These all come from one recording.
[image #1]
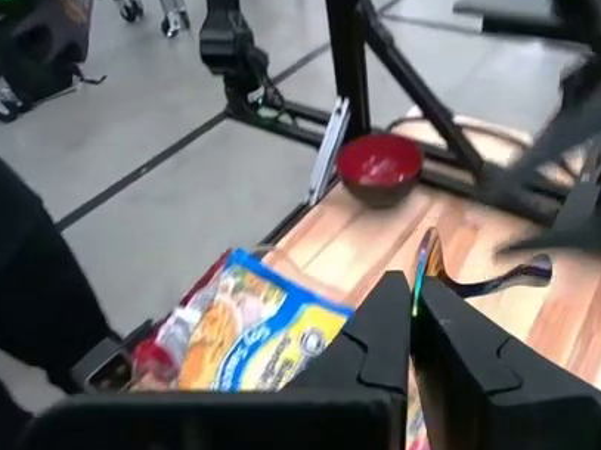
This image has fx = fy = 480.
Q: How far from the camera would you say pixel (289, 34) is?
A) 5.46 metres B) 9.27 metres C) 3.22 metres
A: C)
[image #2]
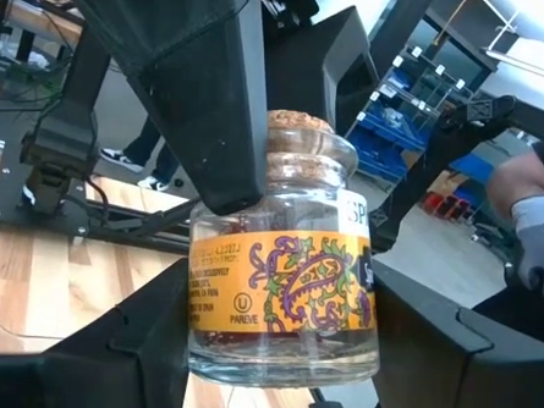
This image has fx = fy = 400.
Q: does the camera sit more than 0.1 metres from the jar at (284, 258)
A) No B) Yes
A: A)
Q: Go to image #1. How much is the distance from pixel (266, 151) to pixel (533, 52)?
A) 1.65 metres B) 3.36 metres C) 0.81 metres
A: A)
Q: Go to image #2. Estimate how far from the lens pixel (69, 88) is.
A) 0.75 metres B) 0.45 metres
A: B)
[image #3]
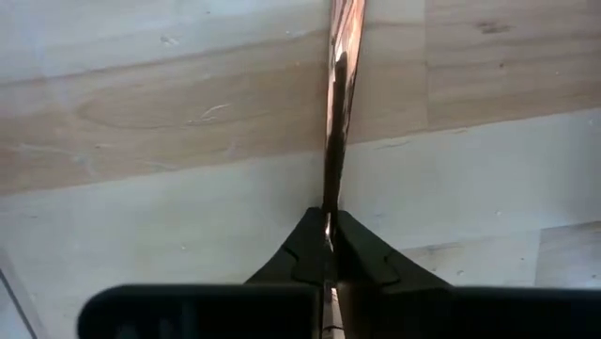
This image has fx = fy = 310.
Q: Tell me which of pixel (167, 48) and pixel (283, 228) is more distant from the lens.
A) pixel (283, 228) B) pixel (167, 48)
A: A)
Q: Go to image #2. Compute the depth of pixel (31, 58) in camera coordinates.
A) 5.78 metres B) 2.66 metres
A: B)
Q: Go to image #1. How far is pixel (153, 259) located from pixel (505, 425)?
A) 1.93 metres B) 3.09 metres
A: A)
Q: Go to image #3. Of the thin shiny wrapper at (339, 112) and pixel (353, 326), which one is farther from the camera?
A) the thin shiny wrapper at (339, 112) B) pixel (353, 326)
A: A)
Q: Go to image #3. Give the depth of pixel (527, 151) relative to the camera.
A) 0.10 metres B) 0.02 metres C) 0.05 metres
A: A)
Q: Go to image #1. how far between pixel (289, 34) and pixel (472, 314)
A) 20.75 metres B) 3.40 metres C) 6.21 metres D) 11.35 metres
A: B)
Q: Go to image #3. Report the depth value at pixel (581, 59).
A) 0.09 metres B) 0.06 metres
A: A)
